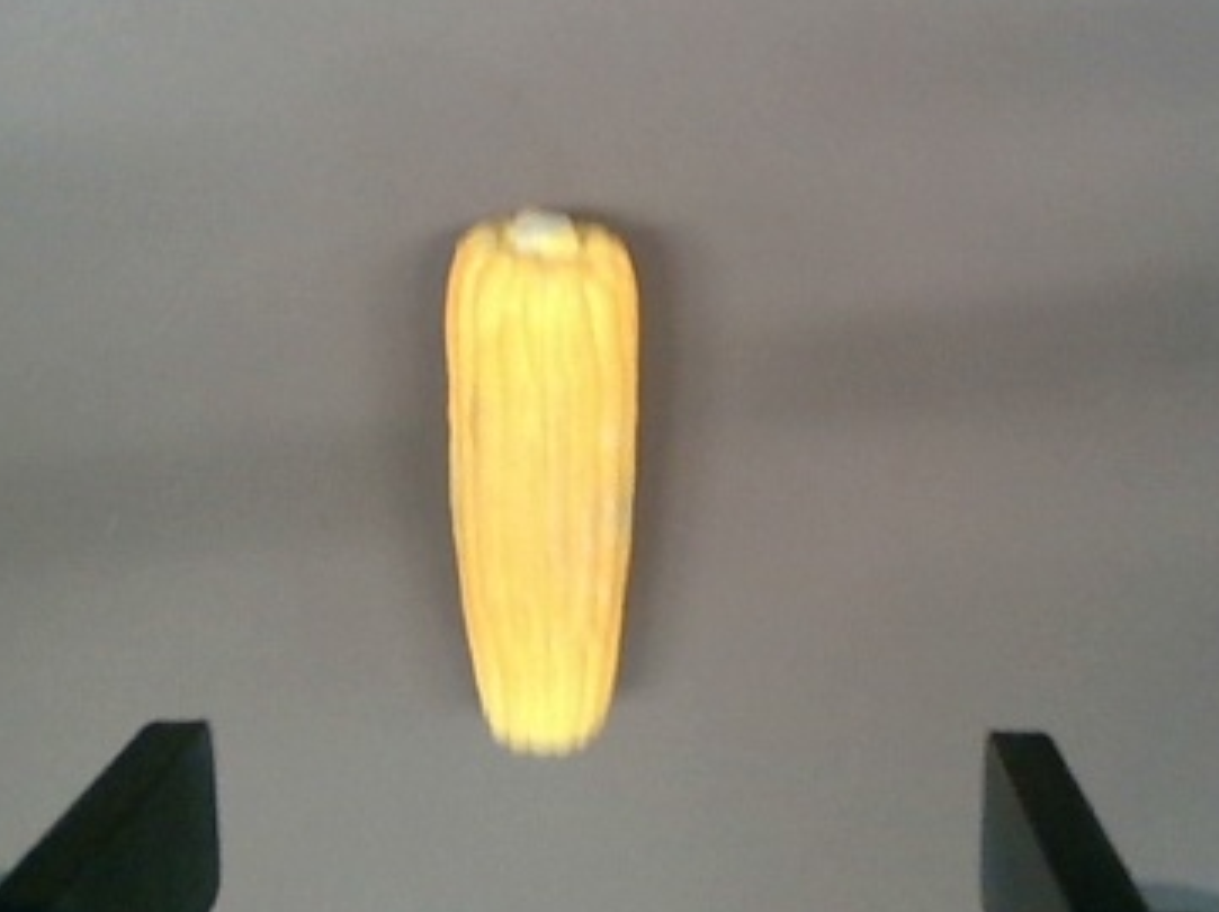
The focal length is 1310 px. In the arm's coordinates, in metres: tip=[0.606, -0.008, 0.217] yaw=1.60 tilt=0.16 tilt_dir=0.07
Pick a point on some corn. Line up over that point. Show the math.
Corn: pixel (538, 477)
Going straight down, the gripper lands at: (643, 321)
Offset right in the image ≈ -0.028 m
Offset up in the image ≈ -0.038 m
Image right, in the arm's axes = (cos(yaw), sin(yaw)) = (cos(1.60), sin(1.60)) = (-0.029, 1.000)
Image up, in the arm's axes = (-sin(yaw), cos(yaw)) = (-1.000, -0.029)
Move = offset right * image right + offset up * image up = -0.028 * (-0.029, 1.000) + (-0.038) * (-1.000, -0.029) = (0.039, -0.027) m
Target = tip + move = (0.606, -0.008) + (0.039, -0.027) = (0.645, -0.035) m
Length of the move = sqrt(0.039^2 + (-0.027)^2) = 0.047 m
Lined up before the move (within 0.02 m)? 0.047 >= 0.02, so no
